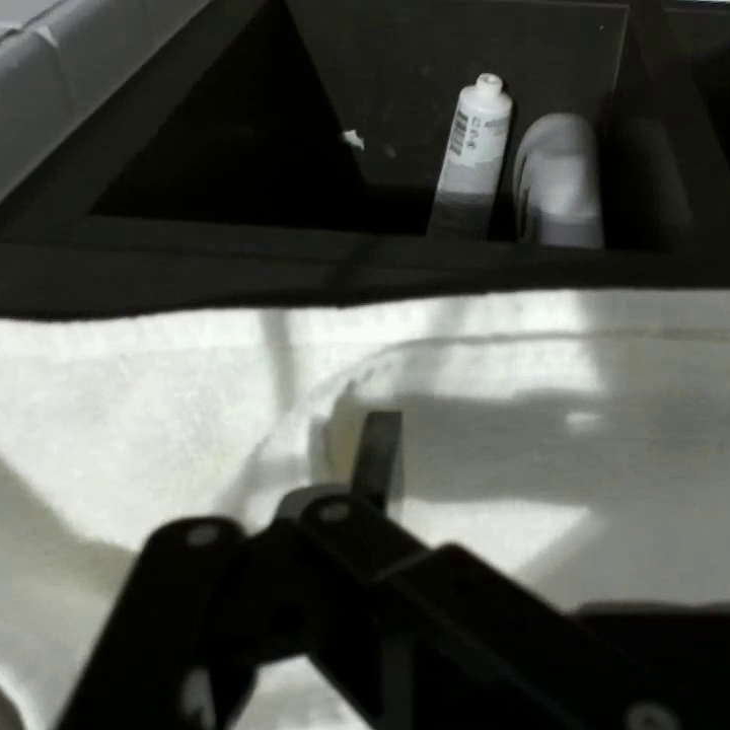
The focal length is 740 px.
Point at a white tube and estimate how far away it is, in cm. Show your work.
Position in the image: (482, 118)
Edge pixels: (446, 151), (502, 164)
Size in pixels = sqrt((502 - 446)^2 + (164 - 151)^2) = 57 px
Actual size: about 3.4 cm
Distance = focal length * actual size / size in pixels = 740 * 3.4 / 57 = 44.1 cm
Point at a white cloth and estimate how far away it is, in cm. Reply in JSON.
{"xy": [608, 407], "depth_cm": 16.9}
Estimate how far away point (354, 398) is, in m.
0.171
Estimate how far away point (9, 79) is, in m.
0.233
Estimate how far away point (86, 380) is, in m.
0.183
